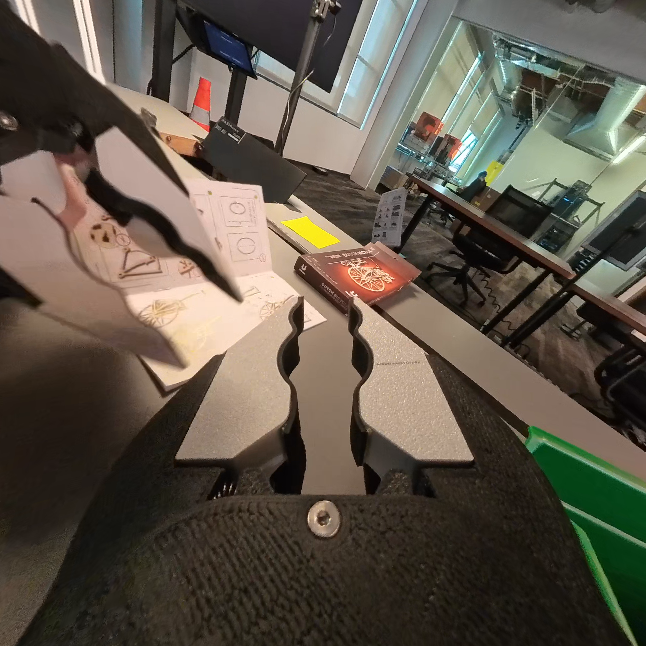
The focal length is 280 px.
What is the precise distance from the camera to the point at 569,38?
3250 millimetres

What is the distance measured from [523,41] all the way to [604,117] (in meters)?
2.008

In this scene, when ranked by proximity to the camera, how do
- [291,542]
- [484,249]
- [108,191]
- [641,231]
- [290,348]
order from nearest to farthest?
[291,542]
[290,348]
[108,191]
[641,231]
[484,249]

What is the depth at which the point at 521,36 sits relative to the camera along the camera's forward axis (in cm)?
349.7

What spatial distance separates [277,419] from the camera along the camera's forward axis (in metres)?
0.073

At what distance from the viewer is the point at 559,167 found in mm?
4720

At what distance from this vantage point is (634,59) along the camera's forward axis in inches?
118.57

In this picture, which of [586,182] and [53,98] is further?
[586,182]

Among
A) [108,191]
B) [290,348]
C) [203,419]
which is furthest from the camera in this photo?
[108,191]

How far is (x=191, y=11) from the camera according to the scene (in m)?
1.262

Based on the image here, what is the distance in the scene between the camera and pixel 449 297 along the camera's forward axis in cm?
257.3

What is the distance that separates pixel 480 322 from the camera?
2452 millimetres

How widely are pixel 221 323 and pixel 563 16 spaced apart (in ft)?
17.946

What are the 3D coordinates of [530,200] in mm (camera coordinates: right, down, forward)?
(1844, -1085, 2469)

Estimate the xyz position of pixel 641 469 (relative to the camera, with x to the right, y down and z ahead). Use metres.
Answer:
(0.374, 0.172, 0.321)

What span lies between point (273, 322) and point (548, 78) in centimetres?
718.6

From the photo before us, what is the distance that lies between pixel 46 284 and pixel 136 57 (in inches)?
113.79

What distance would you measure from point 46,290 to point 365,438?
132 millimetres

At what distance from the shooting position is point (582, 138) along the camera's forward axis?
4502 millimetres

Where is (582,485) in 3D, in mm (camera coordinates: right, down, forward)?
(105, 66, 111)

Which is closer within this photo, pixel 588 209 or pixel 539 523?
pixel 539 523

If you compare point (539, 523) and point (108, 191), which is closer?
point (539, 523)

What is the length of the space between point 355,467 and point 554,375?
2840mm
